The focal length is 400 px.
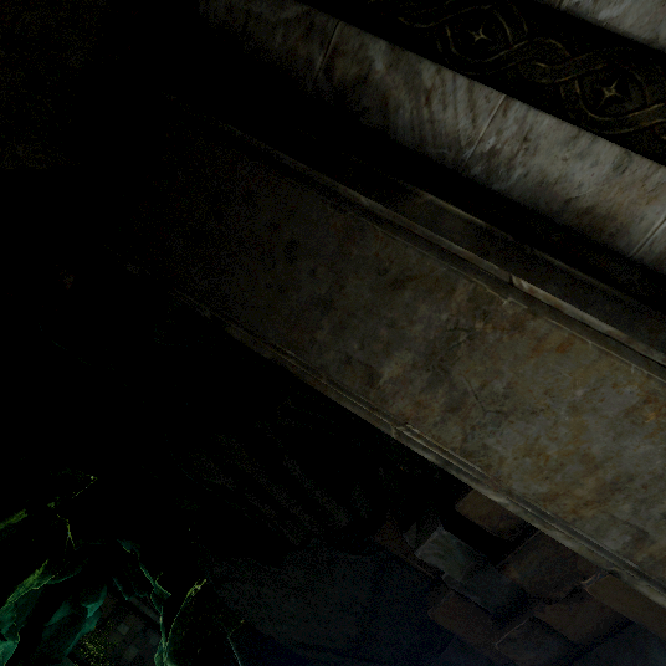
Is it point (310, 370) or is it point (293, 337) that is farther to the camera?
point (310, 370)

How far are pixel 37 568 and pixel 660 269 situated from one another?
15791 millimetres

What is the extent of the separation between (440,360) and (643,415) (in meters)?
0.49

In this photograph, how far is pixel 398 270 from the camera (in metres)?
1.10

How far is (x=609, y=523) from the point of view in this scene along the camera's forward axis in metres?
1.14

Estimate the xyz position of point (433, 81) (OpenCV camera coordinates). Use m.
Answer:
(0.26, -0.65, 1.05)

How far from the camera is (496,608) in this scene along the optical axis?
2793 mm

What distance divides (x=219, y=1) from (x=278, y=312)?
918 millimetres

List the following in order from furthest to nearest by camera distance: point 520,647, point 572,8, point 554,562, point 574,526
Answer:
point 520,647
point 554,562
point 574,526
point 572,8

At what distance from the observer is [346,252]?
1126mm

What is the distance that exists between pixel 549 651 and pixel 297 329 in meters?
2.86

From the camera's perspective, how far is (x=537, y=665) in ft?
8.75

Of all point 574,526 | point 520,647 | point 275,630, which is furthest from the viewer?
point 275,630

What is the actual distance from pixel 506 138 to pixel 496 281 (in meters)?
0.36

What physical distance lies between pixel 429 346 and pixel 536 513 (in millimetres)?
728

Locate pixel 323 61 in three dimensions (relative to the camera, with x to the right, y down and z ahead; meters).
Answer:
(-0.03, -0.76, 1.11)

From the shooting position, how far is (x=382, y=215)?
3.72ft

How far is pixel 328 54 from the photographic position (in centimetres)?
110

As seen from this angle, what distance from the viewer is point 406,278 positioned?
43.3 inches

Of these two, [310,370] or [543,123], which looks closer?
[543,123]

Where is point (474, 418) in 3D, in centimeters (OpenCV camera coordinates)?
(40, 24, 117)

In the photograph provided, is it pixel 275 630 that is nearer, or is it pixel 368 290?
pixel 368 290

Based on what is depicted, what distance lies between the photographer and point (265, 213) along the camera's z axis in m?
1.16
